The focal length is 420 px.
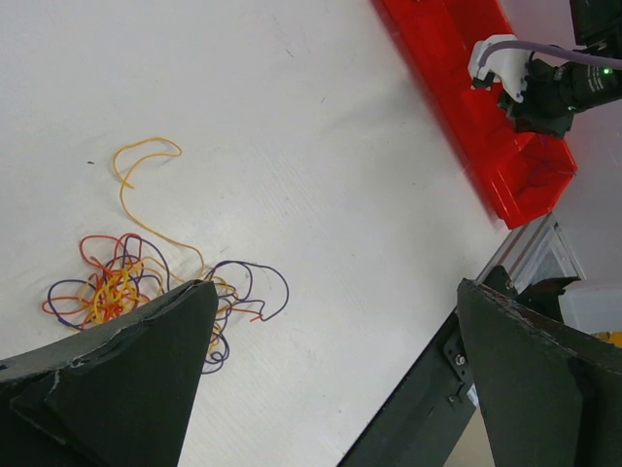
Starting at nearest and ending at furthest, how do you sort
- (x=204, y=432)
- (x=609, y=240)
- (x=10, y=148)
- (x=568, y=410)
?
1. (x=568, y=410)
2. (x=10, y=148)
3. (x=204, y=432)
4. (x=609, y=240)

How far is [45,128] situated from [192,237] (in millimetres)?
158

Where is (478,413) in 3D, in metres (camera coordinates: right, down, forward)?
(0.252, 0.269, 0.610)

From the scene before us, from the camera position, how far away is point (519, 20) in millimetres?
643

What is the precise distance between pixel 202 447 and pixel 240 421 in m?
0.042

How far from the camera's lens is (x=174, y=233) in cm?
42.3

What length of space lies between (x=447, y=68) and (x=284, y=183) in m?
0.376

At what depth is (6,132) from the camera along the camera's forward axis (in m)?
0.366

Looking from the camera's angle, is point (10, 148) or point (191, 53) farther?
point (191, 53)

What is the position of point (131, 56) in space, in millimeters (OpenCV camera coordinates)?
(-179, -177, 427)

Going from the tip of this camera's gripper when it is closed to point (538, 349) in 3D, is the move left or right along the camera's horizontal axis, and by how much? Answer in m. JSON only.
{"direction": "right", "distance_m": 0.040}

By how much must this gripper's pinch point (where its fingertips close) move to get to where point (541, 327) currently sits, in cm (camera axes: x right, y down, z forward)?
(4.5, 0.4, -5.7)

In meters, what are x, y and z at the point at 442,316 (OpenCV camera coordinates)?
(0.191, 0.120, 0.598)

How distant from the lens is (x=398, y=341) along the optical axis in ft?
1.799

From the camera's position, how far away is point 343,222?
531 millimetres

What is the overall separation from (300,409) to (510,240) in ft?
1.568

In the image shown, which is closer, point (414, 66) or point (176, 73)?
point (176, 73)

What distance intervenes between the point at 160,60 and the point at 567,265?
31.33 inches

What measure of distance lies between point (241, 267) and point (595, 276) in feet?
2.461

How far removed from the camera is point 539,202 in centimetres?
67.4

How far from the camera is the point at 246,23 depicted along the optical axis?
498 millimetres

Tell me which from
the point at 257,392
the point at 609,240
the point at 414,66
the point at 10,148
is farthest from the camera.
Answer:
the point at 609,240

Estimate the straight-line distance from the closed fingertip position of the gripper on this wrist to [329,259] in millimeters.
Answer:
363

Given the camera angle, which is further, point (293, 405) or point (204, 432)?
point (293, 405)

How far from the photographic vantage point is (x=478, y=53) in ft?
1.567

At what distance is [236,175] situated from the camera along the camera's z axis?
0.467 meters

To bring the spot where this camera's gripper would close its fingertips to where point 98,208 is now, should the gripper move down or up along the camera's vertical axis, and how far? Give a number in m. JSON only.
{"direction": "up", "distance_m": 0.040}
